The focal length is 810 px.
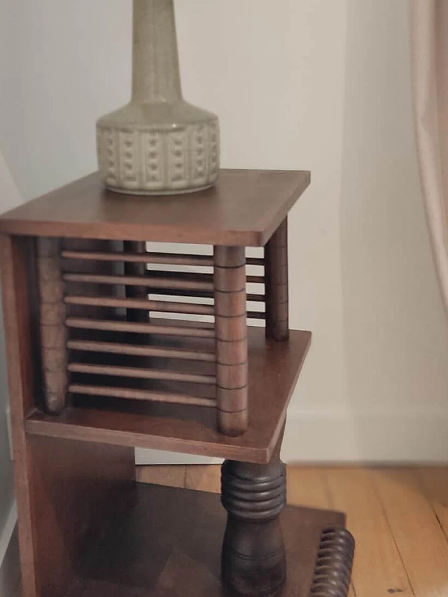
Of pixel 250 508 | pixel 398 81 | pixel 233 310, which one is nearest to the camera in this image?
pixel 233 310

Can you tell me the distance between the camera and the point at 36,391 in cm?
129

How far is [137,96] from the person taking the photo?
1227mm

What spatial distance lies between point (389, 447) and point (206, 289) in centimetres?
96

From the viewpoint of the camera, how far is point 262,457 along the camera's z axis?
3.80 feet

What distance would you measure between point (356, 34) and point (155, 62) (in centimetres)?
63

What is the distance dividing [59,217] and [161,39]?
33 centimetres

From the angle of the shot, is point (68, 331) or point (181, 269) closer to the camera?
point (68, 331)

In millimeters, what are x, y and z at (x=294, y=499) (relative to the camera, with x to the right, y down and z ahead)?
(150, 430, 1813)

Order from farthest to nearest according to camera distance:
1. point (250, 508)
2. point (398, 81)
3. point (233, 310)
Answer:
point (398, 81) → point (250, 508) → point (233, 310)

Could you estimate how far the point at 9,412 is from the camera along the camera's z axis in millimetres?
1338

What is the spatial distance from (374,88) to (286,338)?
2.00 feet

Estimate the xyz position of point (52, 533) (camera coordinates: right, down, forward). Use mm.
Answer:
(-287, 389, 1386)

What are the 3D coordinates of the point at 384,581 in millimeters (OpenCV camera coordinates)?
(295, 519, 1581)

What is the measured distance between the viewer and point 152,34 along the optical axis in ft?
3.96

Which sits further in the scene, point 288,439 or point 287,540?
point 288,439

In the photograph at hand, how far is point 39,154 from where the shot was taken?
5.63 feet

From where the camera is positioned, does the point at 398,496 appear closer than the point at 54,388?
No

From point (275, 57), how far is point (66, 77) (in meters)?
0.45

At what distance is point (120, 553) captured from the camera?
1.53 meters

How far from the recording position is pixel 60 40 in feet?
5.42

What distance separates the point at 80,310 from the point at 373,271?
76cm

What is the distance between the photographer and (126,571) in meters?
1.48
